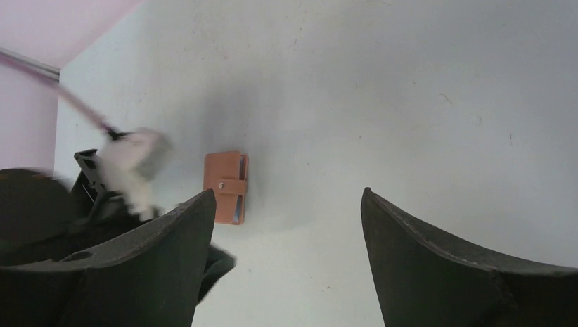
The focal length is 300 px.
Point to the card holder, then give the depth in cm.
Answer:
x=224, y=179, 44.0 cm
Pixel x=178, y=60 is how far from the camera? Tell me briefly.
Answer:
I'd estimate 58.8 cm.
